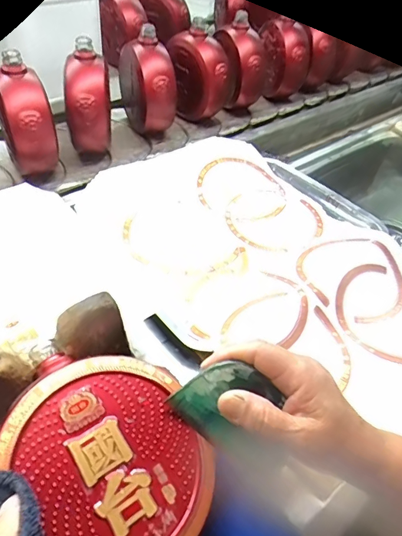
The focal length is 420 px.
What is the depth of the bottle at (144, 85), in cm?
69.6
